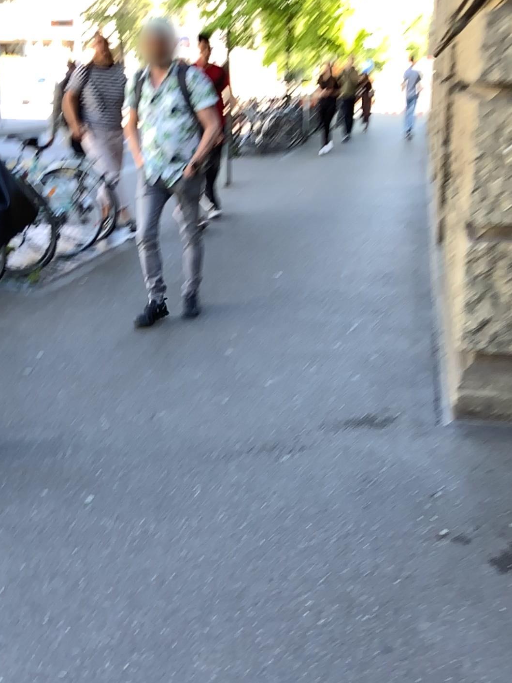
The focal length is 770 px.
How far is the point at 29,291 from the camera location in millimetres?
4990

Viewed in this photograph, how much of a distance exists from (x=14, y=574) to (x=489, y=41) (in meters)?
2.31

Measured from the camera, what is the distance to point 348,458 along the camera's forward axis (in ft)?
9.22

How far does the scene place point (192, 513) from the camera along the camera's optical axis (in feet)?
8.19

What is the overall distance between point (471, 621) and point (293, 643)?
18.4 inches

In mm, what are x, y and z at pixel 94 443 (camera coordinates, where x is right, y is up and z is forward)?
(-608, -385, 2944)

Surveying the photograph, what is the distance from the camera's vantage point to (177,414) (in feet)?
10.4

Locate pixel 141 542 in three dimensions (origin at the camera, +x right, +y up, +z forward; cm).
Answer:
(-34, -60, 235)

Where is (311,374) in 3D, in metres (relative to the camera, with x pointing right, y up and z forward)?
(0.26, -0.15, 3.57)

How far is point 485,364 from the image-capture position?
3099 mm

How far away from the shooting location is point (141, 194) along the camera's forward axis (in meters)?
4.29

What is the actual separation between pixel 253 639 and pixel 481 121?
192 cm

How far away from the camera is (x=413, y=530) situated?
2.38 meters

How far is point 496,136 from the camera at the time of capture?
2.76m

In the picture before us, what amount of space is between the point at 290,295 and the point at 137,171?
122 cm

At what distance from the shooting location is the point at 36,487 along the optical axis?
266cm

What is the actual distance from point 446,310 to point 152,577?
1.54m
